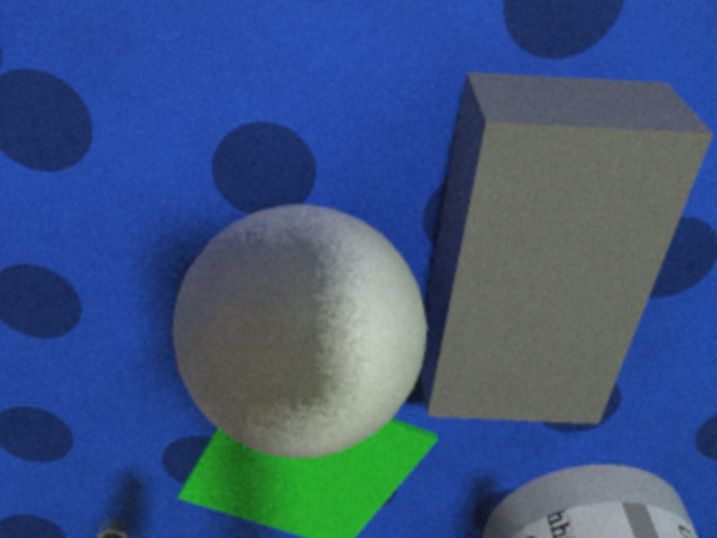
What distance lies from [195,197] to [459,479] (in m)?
0.126

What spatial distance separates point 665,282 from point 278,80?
0.112 metres

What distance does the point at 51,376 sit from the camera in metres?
0.220

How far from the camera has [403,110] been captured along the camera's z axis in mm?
181

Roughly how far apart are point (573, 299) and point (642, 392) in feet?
0.226

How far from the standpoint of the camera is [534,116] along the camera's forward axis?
159 millimetres

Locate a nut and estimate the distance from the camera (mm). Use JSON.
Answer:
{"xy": [114, 533], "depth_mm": 253}

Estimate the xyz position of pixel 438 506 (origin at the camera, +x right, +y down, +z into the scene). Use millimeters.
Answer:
(27, 79, 258)

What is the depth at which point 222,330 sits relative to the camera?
0.503 feet

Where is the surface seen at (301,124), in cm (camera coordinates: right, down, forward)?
(-1.3, -3.2, 18.1)

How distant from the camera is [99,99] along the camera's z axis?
176 millimetres

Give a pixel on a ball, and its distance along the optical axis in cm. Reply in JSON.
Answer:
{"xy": [299, 330], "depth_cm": 15.0}

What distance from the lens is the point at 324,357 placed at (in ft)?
0.494

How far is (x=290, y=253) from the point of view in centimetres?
15.6

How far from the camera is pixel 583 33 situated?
173 millimetres

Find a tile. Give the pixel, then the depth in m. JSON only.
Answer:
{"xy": [307, 484], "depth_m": 0.247}

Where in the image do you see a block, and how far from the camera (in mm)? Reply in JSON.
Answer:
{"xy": [552, 242], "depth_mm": 171}
